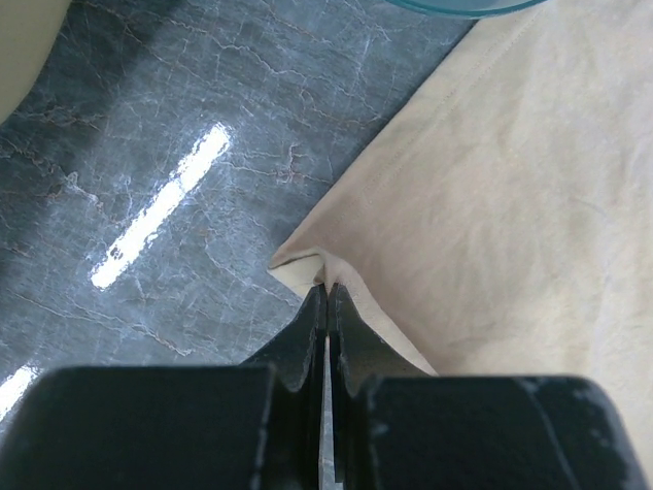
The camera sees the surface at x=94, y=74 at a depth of 19.5 cm.
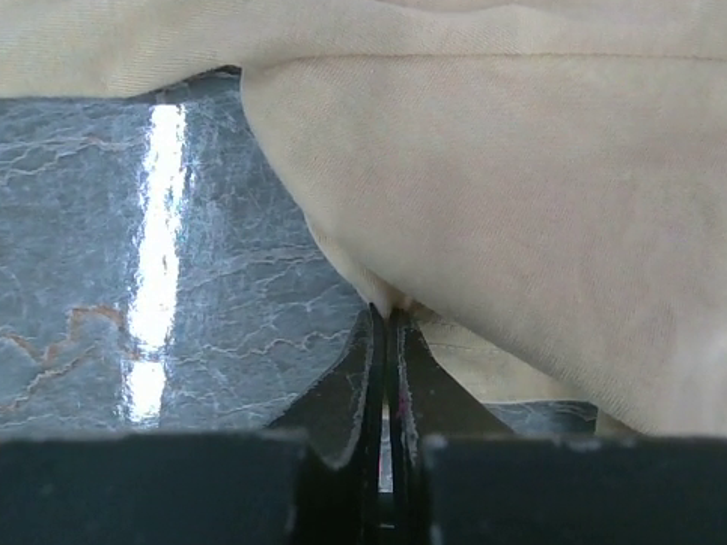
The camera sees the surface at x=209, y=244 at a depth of 15.1 cm.
